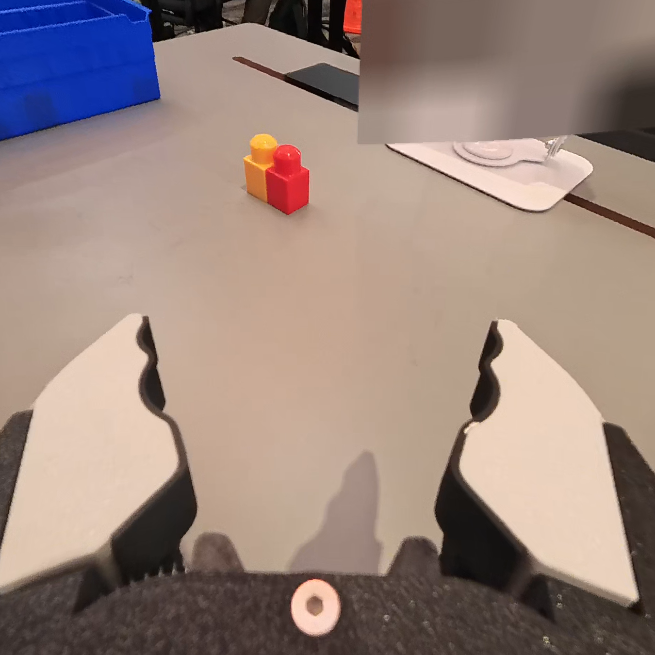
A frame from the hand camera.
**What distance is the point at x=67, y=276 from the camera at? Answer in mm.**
332 millimetres.

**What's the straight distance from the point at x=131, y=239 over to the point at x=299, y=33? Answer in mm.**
2747 millimetres.

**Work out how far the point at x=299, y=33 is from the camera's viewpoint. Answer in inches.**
97.8 inches.

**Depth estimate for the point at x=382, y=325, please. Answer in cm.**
31.6 centimetres.

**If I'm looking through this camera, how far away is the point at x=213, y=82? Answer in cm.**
62.8 centimetres.

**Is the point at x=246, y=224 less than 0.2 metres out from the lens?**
No.

